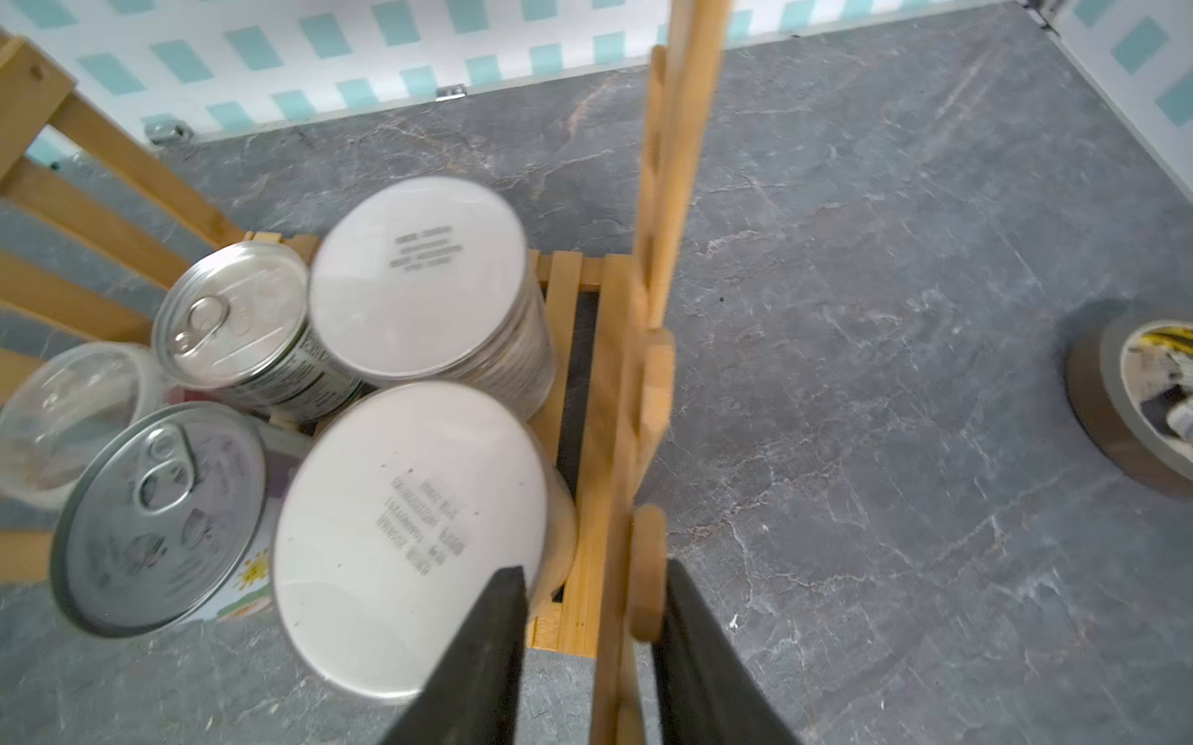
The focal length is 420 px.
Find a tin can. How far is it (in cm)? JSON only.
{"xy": [238, 345], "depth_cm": 19.5}
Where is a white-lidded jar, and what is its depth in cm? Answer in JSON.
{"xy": [429, 498], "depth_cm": 12.9}
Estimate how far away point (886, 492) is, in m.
0.237
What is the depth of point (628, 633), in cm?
7.6
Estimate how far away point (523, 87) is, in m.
0.372
